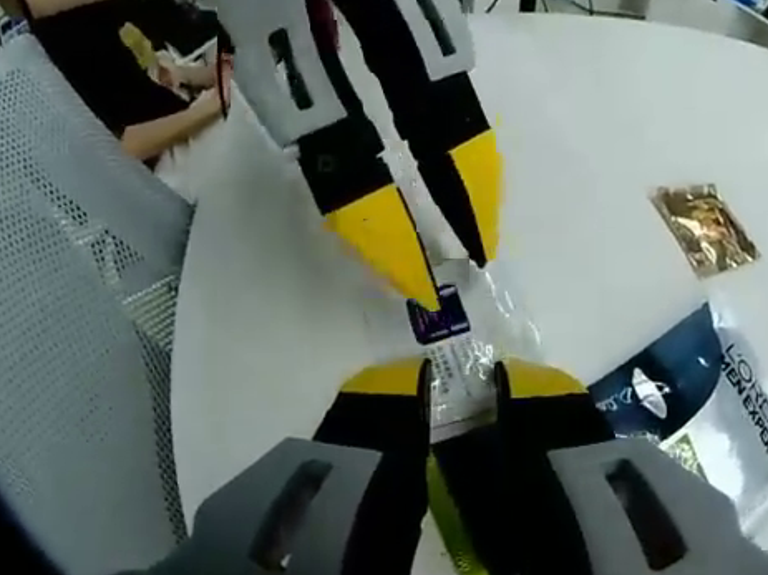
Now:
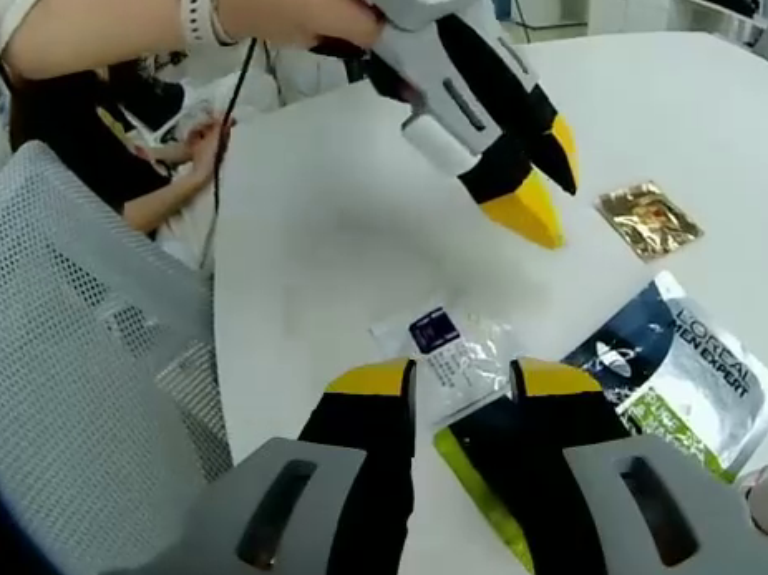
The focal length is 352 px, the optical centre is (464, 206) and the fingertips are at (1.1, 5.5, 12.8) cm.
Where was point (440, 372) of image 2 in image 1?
[435, 371]
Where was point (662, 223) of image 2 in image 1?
[721, 235]
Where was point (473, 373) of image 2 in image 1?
[474, 380]
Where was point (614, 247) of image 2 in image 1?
[667, 252]
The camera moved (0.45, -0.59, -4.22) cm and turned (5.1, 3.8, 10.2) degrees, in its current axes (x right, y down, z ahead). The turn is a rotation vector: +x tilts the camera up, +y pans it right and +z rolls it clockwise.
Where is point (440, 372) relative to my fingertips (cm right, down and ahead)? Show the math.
Same point in image 1: (435, 371)
Lens distortion: small
With the camera's turn undone = (435, 371) rotated by (-5.1, -3.8, -10.2) degrees = (444, 417)
Shift in y = 417 − 372 = 45 px
Pixels from centre = 417 − 206 = 211 px
Depth = (focal length × move down − pixels from centre × move ahead) / shift = (352 × (-0.59) − 211 × (-4.22)) / 45 = (-207.68 − (-890.42)) / 45 = 682.74 / 45 = 15.2 cm
Right of the camera ≈ -1.1 cm
Down from the camera ≈ 7.8 cm
Offset = (right, down, depth) − fingertips = (-1.1, 7.8, 15.2) − (1.1, 5.5, 12.8) = (-2.2, 2.3, 2.4) cm
Is that point where the fingertips would close? no
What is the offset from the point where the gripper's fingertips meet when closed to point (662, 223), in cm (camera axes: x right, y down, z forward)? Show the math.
Same point in image 1: (721, 235)
Lens distortion: too large to triangulate
Depth by eye ≈ 22.2 cm
Right of the camera ≈ 14.1 cm
Down from the camera ≈ 1.2 cm
Offset = (right, down, depth) − fingertips = (14.1, 1.2, 22.2) − (1.1, 5.5, 12.8) = (13.0, -4.3, 9.4) cm
Is that point where the fingertips would close? no
